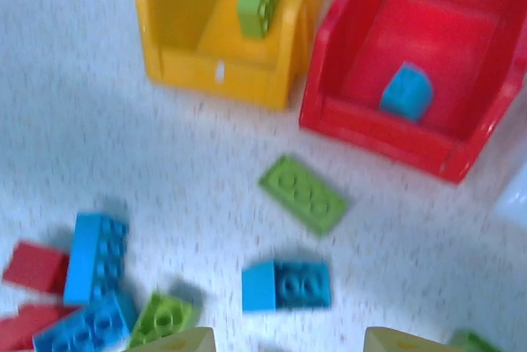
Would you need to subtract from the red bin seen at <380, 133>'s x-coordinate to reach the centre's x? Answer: yes
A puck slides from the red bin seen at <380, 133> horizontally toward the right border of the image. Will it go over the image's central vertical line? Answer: no
